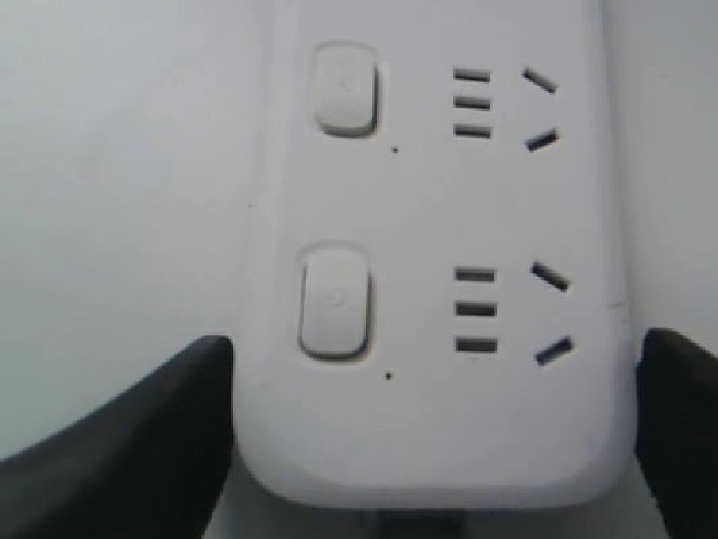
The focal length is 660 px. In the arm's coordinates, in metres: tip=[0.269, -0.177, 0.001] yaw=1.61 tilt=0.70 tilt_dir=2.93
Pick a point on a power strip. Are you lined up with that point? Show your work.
Power strip: pixel (432, 207)
Going straight down, the gripper lands at: (438, 407)
Error right in the image ≈ -0.003 m
Error up in the image ≈ 0.036 m
Image right, in the arm's axes = (cos(yaw), sin(yaw)) = (cos(1.61), sin(1.61)) = (-0.039, 0.999)
Image up, in the arm's axes = (-sin(yaw), cos(yaw)) = (-0.999, -0.039)
Move = error right × image right + error up × image up = -0.003 × (-0.039, 0.999) + 0.036 × (-0.999, -0.039) = (-0.036, -0.004) m
Goal = tip + move = (0.269, -0.177) + (-0.036, -0.004) = (0.233, -0.181) m
Length of the move = √((-0.036)² + (-0.004)²) = 0.036 m
Lined up (within 0.02 m)? 0.036 ≥ 0.02, so no
